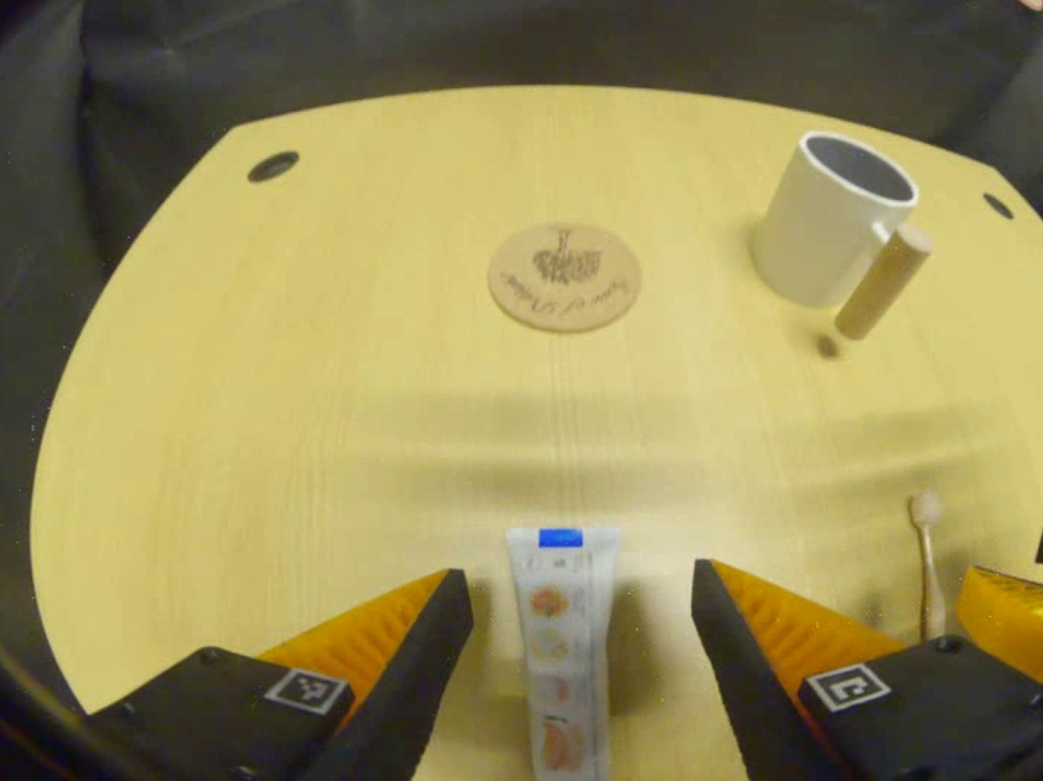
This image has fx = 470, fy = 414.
- To blur out the cup for privacy, which half of the image can stay sharp, left or right?
- left
- Is the claim 'the cup is not on the right side of the photo' correct?
- no
